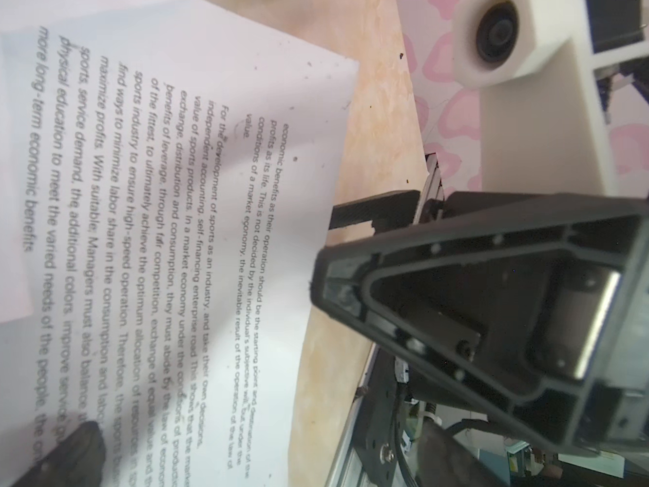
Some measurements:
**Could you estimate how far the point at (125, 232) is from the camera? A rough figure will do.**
Around 4 inches.

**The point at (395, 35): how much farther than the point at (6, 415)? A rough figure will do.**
Around 12 inches.

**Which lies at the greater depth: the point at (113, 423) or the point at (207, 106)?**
The point at (207, 106).

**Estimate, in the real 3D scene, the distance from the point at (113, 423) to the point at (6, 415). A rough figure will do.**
Around 1 inch.

